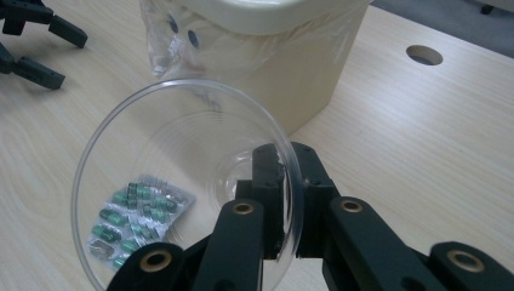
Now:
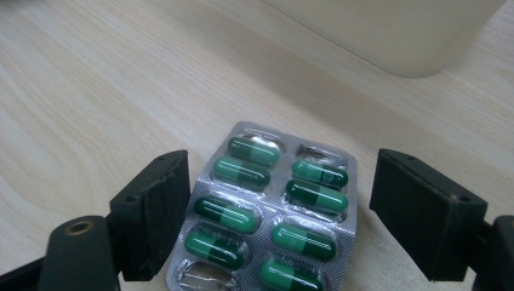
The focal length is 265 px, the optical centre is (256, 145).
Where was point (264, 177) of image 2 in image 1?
[134, 202]
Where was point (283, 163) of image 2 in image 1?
[151, 197]
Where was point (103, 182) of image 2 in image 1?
[67, 201]
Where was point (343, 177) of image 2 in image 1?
[173, 205]
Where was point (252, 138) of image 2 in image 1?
[140, 184]
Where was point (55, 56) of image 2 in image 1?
[57, 131]
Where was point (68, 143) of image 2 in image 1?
[54, 180]
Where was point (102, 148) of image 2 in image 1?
[71, 184]
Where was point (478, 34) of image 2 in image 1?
[301, 130]
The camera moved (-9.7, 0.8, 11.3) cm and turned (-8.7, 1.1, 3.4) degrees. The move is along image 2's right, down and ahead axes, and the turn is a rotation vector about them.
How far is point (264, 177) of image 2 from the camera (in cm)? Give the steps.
In image 1: (134, 202)
Lens distortion: small
Corrected for the turn = (134, 202) rotated by (8.7, -1.1, -3.4) degrees = (133, 168)
Parallax in x = 133 - 264 = -131 px
Pixels from centre = 133 - 256 = -123 px
Depth = (focal length * move right - pixels from centre * move ahead) / parallax = (265 * (-9.7) - (-123) * 11.3) / (-131) = (-2570.5 - (-1389.9)) / (-131) = -1180.6 / (-131) = 9.0 cm
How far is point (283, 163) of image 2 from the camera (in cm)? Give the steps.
In image 1: (151, 197)
Lens distortion: small
Corrected for the turn = (151, 197) rotated by (8.7, -1.1, -3.4) degrees = (149, 163)
Parallax in x = 149 - 283 = -134 px
Pixels from centre = 149 - 256 = -107 px
Depth = (focal length * move right - pixels from centre * move ahead) / parallax = (265 * (-9.7) - (-107) * 11.3) / (-134) = (-2570.5 - (-1209.1)) / (-134) = -1361.4 / (-134) = 10.2 cm
